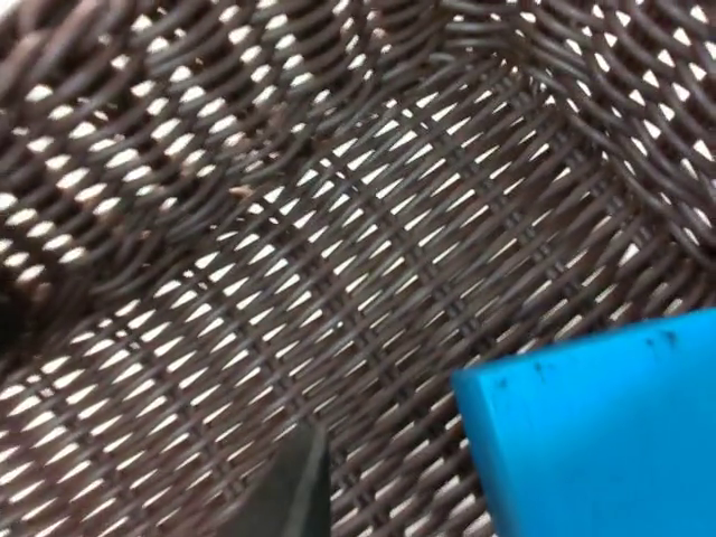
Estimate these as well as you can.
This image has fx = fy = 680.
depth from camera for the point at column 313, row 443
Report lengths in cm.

10.8cm

